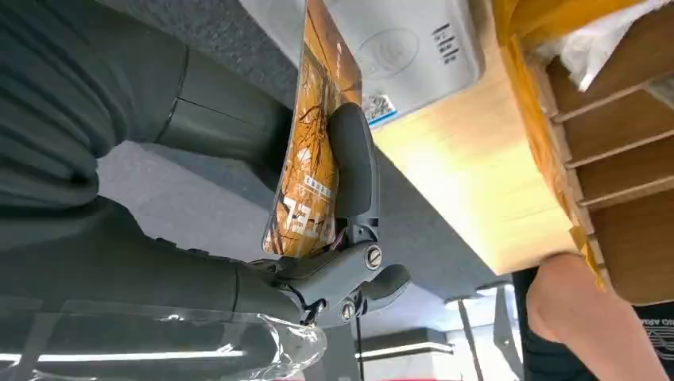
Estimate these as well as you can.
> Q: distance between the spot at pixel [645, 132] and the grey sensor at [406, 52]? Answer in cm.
11.0
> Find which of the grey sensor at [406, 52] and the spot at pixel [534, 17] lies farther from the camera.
grey sensor at [406, 52]
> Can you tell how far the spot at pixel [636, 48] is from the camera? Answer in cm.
13.5
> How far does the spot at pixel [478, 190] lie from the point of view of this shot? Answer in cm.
34.9
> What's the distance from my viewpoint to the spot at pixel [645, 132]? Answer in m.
0.144
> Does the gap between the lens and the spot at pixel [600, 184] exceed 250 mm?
no
